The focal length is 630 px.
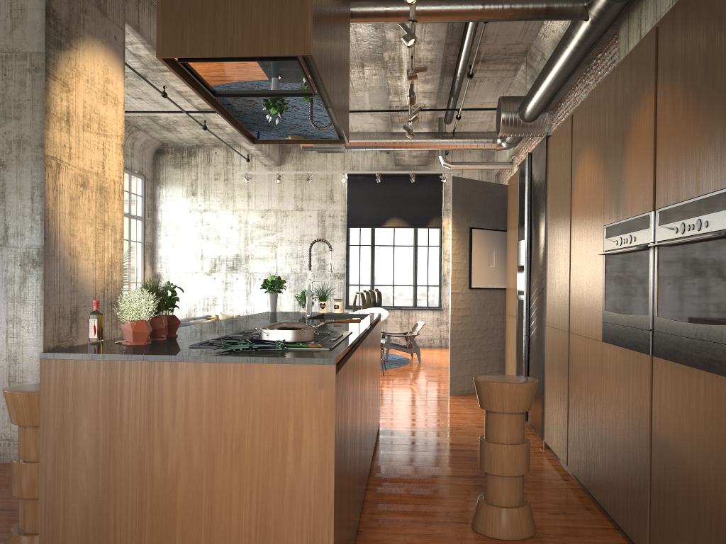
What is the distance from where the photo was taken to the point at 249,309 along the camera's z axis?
1659 cm

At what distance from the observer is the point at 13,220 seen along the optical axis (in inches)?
212

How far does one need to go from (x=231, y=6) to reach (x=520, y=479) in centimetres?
313

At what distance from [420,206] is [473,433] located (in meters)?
10.2

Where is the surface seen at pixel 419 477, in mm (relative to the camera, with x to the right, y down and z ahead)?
(459, 1508, 5122)

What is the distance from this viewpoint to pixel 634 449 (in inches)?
145

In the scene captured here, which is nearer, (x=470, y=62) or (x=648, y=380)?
(x=648, y=380)

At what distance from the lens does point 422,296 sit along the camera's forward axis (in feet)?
53.7

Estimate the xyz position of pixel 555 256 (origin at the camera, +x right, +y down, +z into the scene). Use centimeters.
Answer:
(175, -33, 571)

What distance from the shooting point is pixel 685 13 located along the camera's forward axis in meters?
3.07

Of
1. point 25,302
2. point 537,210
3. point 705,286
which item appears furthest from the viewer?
point 537,210

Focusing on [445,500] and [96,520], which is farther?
[445,500]

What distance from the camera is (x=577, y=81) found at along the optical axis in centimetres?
843

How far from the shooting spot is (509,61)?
33.9ft

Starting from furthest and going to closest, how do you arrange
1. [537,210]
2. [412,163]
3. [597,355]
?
[412,163] > [537,210] > [597,355]

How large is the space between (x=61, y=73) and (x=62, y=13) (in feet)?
1.74

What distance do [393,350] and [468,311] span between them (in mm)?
6232

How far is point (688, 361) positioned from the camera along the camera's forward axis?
2.99 m

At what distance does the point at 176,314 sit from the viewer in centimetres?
1672

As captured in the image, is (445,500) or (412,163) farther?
(412,163)

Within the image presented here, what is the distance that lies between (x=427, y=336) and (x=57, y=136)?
11.8 meters

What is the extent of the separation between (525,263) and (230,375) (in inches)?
198

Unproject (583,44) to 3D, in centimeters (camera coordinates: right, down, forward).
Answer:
(238, -269, 680)
